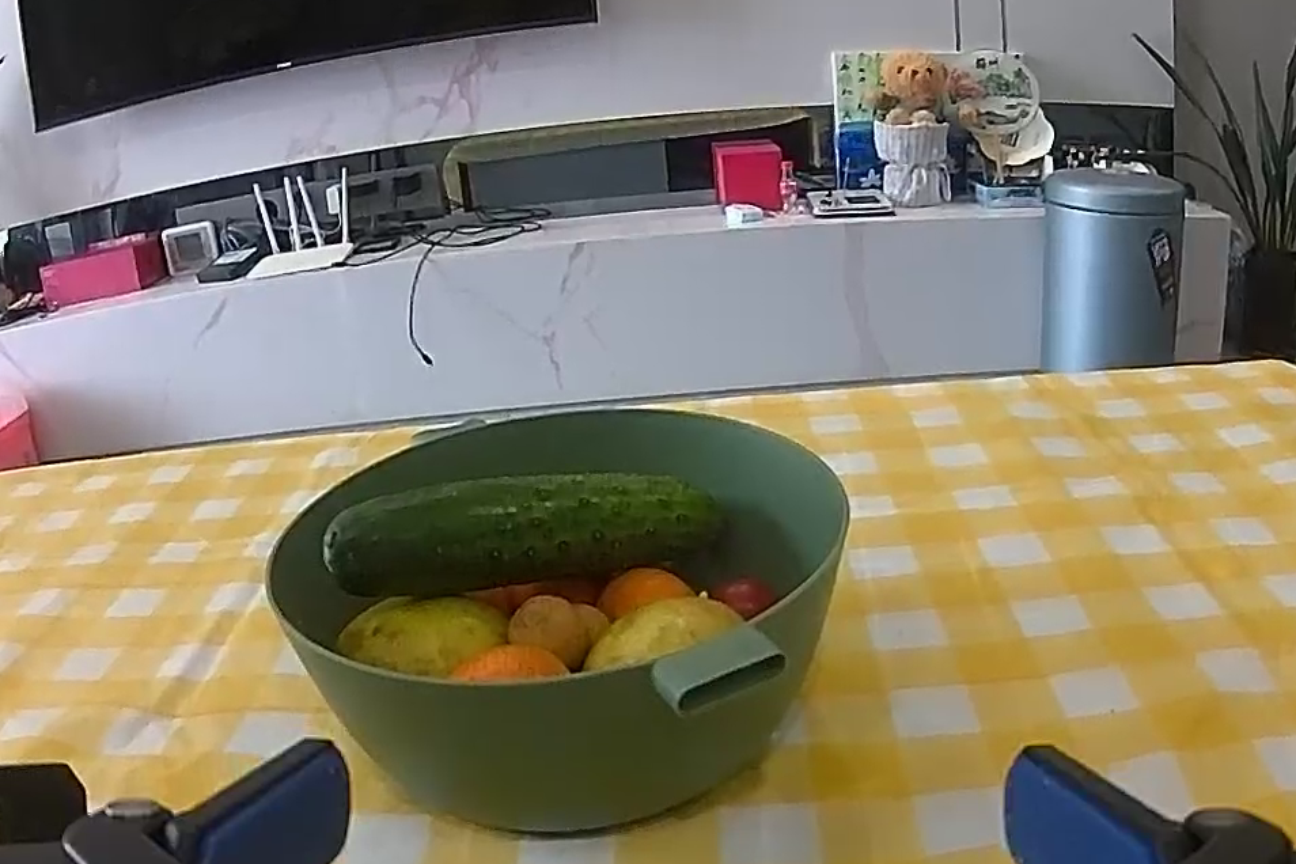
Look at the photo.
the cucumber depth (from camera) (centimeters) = 32.8
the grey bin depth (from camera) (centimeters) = 150.9
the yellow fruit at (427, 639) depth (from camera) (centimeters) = 31.9
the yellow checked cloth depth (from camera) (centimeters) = 40.9
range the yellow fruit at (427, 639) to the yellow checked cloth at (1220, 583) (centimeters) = 33.5
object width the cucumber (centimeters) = 3.6
